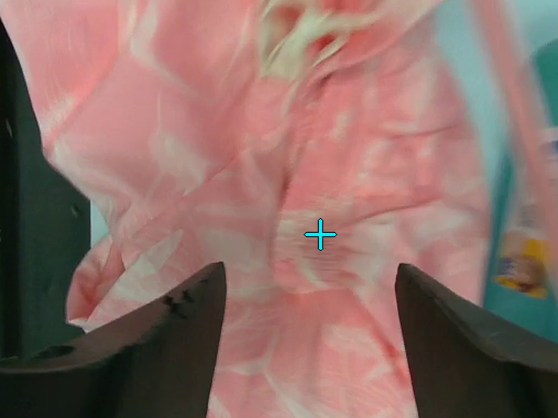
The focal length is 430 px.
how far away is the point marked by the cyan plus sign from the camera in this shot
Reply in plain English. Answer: Its depth is about 0.245 m.
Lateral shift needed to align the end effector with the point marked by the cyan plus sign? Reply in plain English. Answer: Roughly 0.006 m to the right for the point marked by the cyan plus sign.
